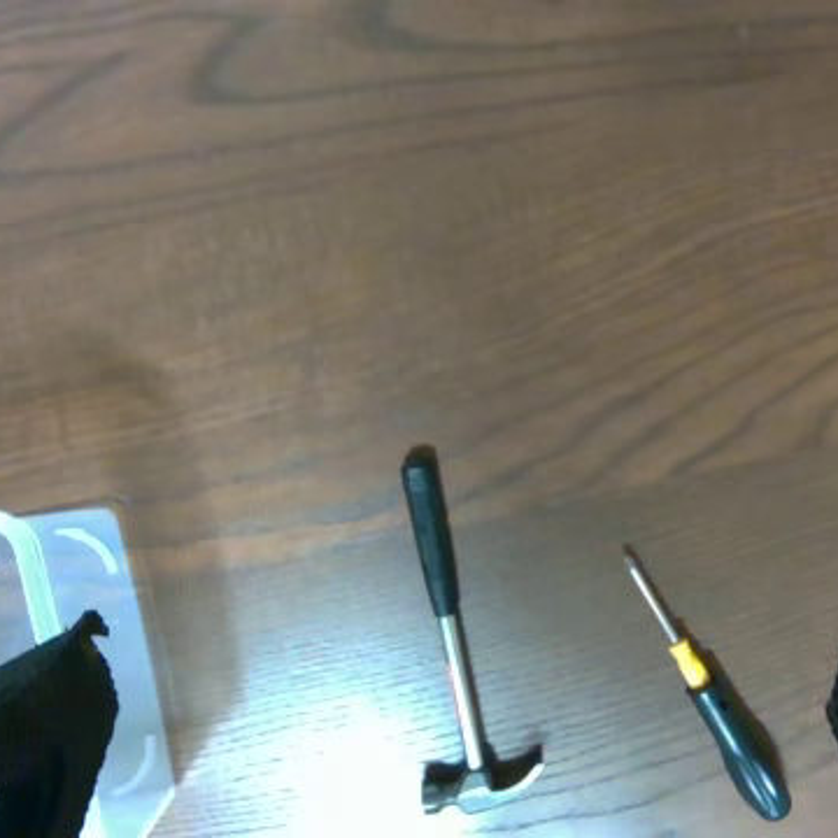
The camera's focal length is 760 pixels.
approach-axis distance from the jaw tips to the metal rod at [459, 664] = 9.2 in
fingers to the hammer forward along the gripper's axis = 8.1 in
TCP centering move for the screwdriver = right 5.7 in; down 9.9 in
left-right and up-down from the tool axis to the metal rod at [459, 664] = left 0.2 in; down 8.4 in
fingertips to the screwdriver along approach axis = 7.7 in
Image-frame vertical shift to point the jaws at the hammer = down
